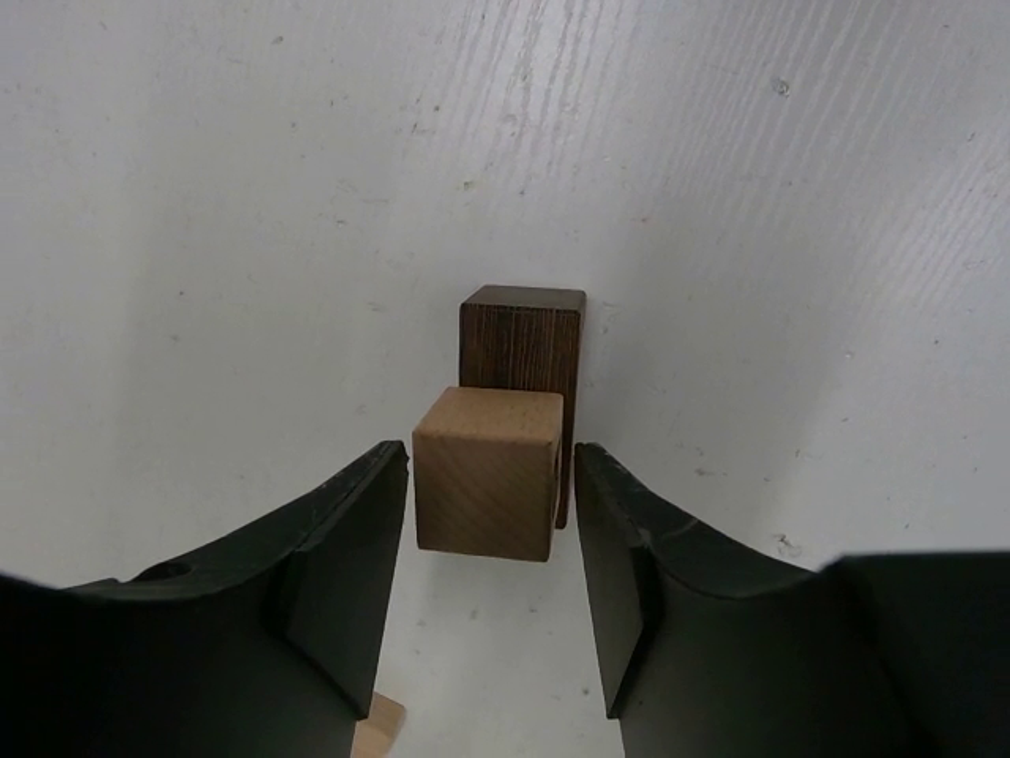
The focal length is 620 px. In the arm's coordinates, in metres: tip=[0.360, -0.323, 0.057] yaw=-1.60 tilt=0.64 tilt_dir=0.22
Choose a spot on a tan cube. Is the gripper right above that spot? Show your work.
Tan cube: at (488, 472)
Spot straight below the gripper: (485, 455)
Error right in the image ≈ 0.005 m
Error up in the image ≈ 0.004 m
Image right, in the arm's axes = (cos(yaw), sin(yaw)) = (cos(-1.60), sin(-1.60)) = (-0.029, -1.000)
Image up, in the arm's axes = (-sin(yaw), cos(yaw)) = (1.000, -0.029)
Move = error right × image right + error up × image up = 0.005 × (-0.029, -1.000) + 0.004 × (1.000, -0.029) = (0.004, -0.005) m
New position = tip + move = (0.360, -0.323) + (0.004, -0.005) = (0.364, -0.328) m
Distance to move = √(0.004² + (-0.005)²) = 0.006 m
Lined up (within 0.02 m)? 0.006 < 0.02, so yes
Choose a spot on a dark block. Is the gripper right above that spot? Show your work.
Dark block: at (521, 337)
Spot straight below the gripper: (485, 455)
Error right in the image ≈ 0.007 m
Error up in the image ≈ 0.027 m
Image right, in the arm's axes = (cos(yaw), sin(yaw)) = (cos(-1.60), sin(-1.60)) = (-0.029, -1.000)
Image up, in the arm's axes = (-sin(yaw), cos(yaw)) = (1.000, -0.029)
Move = error right × image right + error up × image up = 0.007 × (-0.029, -1.000) + 0.027 × (1.000, -0.029) = (0.027, -0.008) m
New position = tip + move = (0.360, -0.323) + (0.027, -0.008) = (0.387, -0.331) m
Distance to move = √(0.027² + (-0.008)²) = 0.028 m
Lined up (within 0.02 m)? 0.028 ≥ 0.02, so no
